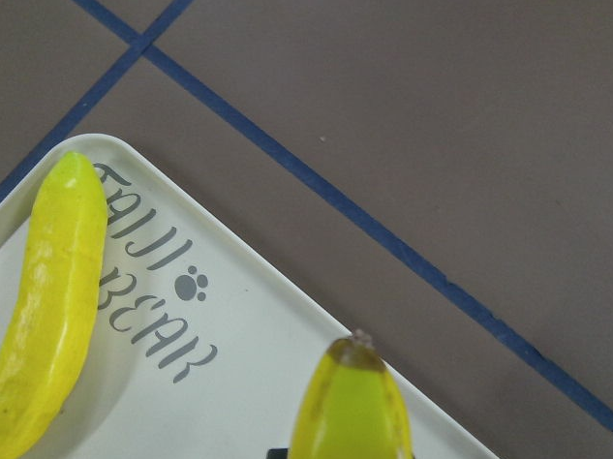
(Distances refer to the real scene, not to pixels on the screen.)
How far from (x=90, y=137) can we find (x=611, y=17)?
0.332m

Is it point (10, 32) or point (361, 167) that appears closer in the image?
point (361, 167)

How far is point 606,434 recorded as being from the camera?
0.244 metres

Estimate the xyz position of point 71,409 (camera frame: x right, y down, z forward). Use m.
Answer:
(-0.131, 0.100, 0.249)

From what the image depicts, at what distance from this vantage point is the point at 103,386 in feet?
0.829

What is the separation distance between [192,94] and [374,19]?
0.411ft

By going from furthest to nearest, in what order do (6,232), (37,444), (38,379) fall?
1. (6,232)
2. (37,444)
3. (38,379)

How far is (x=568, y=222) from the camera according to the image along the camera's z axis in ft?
0.864

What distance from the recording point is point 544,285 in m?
0.258

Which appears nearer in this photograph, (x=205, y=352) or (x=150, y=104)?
(x=205, y=352)

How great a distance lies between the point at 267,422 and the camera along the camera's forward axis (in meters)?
0.248

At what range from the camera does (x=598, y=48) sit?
0.917 feet

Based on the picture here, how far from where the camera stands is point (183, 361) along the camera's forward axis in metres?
0.254

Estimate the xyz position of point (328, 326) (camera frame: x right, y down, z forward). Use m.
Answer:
(0.013, 0.055, 0.254)

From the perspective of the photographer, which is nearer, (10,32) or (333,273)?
(333,273)

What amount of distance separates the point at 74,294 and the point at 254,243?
9.9cm

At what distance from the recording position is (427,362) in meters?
0.253

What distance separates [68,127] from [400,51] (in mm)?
214

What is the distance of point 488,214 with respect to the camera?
266mm

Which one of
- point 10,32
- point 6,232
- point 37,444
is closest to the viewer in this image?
point 37,444

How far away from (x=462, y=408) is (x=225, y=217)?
0.174 m

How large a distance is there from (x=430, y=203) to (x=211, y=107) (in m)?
0.147

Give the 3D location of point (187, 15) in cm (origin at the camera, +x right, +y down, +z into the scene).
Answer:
(-7.8, -13.9, 29.4)
